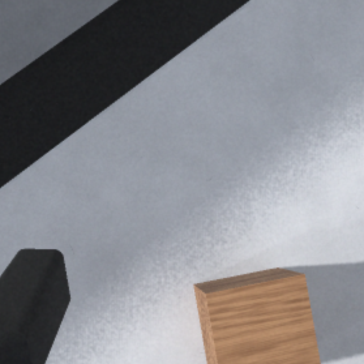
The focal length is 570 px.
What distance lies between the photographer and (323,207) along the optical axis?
336 millimetres

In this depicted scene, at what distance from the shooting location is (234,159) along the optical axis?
1.093ft

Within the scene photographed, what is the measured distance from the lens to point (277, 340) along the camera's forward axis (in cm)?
27.6

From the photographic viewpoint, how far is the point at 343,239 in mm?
336

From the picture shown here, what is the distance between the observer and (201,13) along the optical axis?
1008mm

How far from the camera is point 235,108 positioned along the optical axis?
0.336 metres

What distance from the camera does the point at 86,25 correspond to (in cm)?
98.6

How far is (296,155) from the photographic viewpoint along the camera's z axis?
33.7 cm

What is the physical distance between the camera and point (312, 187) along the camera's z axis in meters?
0.337
